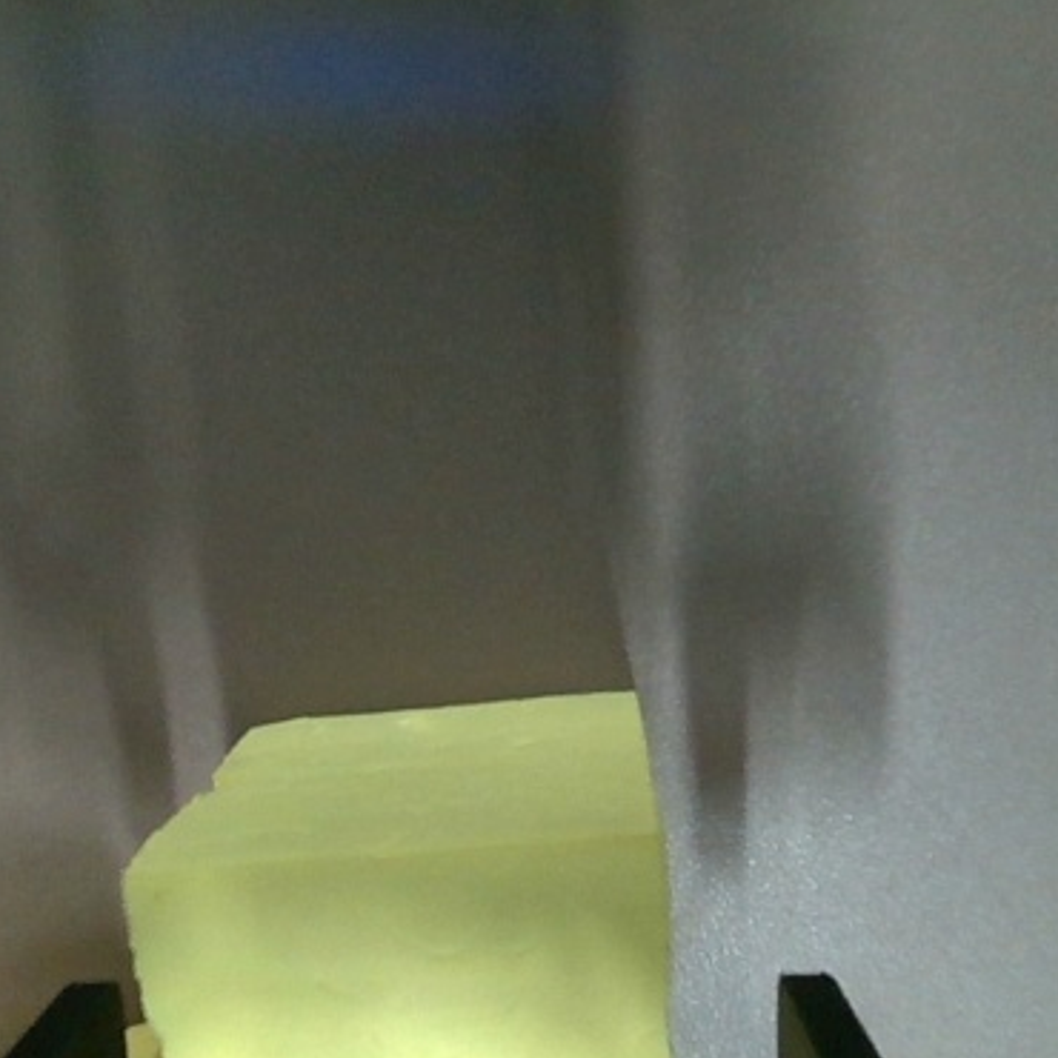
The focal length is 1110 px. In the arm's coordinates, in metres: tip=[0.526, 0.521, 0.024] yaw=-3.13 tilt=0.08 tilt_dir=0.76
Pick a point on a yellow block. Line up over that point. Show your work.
Yellow block: pixel (410, 985)
Going straight down, the gripper lands at: (454, 990)
Error right in the picture: about 0.000 m
Error up in the picture: about 0.024 m
Picture right, in the arm's axes = (cos(yaw), sin(yaw)) = (cos(-3.13), sin(-3.13)) = (-1.000, -0.012)
Picture up, in the arm's axes = (-sin(yaw), cos(yaw)) = (0.012, -1.000)
Move = error right * picture right + error up * picture up = 0.000 * (-1.000, -0.012) + 0.024 * (0.012, -1.000) = (0.000, -0.024) m
Target = tip + move = (0.526, 0.521) + (0.000, -0.024) = (0.526, 0.497) m
Length of the move = sqrt(0.000^2 + (-0.024)^2) = 0.024 m
Lined up before moving (within 0.02 m)? 0.024 >= 0.02, so no
